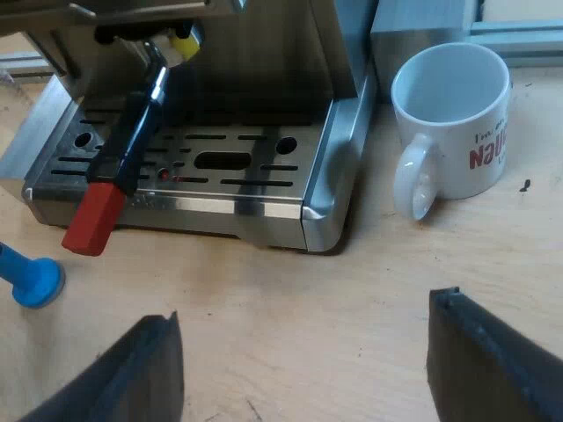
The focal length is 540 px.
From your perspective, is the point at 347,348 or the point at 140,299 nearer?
the point at 347,348

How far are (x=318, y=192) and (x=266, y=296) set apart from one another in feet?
0.33

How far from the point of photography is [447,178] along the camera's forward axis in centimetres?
41.6

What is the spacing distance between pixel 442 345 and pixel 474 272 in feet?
1.04

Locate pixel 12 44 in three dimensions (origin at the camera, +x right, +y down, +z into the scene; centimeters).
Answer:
(-40.9, -26.1, 80.0)

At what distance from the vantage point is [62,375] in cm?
46.6

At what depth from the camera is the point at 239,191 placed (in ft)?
1.45

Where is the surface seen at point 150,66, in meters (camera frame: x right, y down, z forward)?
(-0.100, -0.112, 0.392)

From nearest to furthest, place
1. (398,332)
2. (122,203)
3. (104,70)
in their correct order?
(122,203), (398,332), (104,70)

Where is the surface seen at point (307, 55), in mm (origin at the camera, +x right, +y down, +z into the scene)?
(15, -136, 444)

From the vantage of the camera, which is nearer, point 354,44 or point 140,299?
point 354,44

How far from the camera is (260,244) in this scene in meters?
0.48

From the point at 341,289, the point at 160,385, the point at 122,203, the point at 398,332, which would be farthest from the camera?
the point at 341,289

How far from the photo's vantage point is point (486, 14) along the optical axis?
1.787 ft

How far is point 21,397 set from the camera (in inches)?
18.39

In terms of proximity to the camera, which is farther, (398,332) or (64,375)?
(64,375)

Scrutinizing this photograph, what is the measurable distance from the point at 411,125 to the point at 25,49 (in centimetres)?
63.5

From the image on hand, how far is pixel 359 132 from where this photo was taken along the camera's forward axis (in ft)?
1.51

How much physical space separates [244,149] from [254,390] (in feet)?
0.66

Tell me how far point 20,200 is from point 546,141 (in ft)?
1.75

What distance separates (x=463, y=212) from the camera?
435 millimetres

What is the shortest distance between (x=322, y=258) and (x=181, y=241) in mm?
141

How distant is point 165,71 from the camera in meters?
0.39
